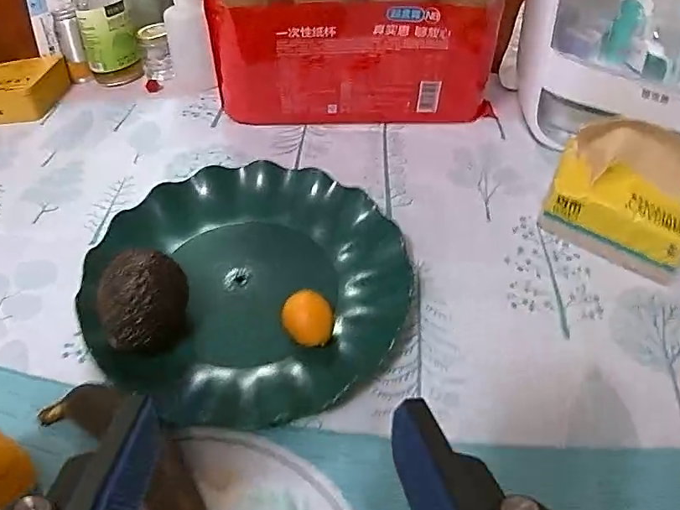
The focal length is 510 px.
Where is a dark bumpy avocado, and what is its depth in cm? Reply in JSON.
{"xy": [143, 285], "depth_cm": 31.8}
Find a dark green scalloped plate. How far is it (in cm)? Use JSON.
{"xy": [260, 232], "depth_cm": 41.5}
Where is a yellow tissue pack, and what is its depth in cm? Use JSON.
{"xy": [618, 187], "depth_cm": 35.0}
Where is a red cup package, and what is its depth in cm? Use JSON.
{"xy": [339, 13], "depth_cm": 41.4}
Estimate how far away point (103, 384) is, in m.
0.31
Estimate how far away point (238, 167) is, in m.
0.44
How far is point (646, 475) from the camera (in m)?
0.25
